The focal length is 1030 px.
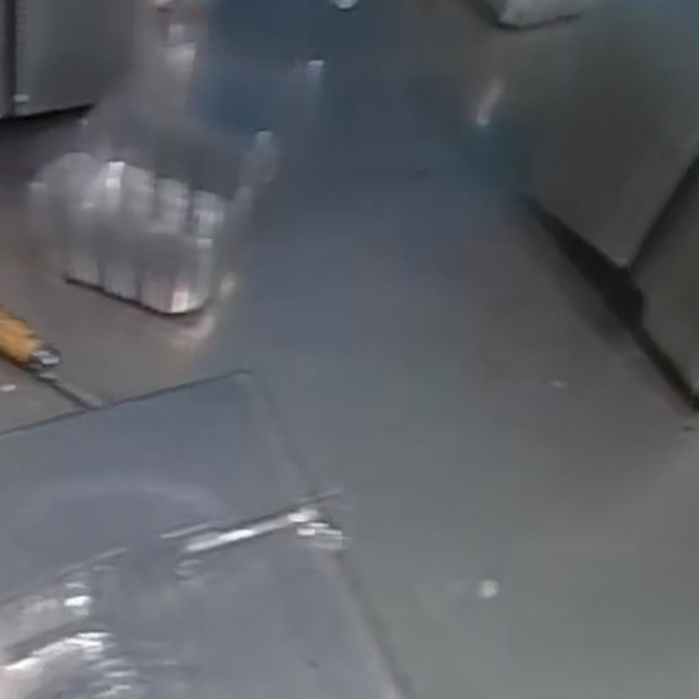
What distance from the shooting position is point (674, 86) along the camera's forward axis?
0.720 metres

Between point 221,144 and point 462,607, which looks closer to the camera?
point 462,607

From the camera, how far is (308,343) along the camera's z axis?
69.7 centimetres

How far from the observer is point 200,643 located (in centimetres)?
46.0

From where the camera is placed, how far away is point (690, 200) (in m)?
0.680

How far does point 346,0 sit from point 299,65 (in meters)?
0.184

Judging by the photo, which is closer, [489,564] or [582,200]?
[489,564]

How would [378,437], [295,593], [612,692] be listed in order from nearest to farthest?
[295,593], [612,692], [378,437]

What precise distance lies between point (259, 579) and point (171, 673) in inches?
2.42

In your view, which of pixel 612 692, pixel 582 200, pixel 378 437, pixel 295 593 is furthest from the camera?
pixel 582 200

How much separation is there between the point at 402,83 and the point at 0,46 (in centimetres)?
35.3

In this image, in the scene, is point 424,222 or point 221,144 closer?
point 221,144

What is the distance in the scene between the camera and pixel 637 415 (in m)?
0.716

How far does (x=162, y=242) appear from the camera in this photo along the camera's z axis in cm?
63.7

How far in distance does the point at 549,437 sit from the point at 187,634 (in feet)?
1.039

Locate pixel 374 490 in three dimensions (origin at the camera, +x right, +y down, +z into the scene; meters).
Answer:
(0.014, 0.086, 0.644)

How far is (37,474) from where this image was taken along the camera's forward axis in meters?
0.494

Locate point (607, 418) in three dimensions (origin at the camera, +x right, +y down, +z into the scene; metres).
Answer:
(0.167, 0.044, 0.710)

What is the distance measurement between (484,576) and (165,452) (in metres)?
0.220

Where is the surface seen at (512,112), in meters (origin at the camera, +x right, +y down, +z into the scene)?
(0.131, -0.193, 0.854)

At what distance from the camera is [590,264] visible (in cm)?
75.5

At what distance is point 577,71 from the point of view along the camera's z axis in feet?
2.720

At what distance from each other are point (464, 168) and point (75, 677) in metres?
0.515
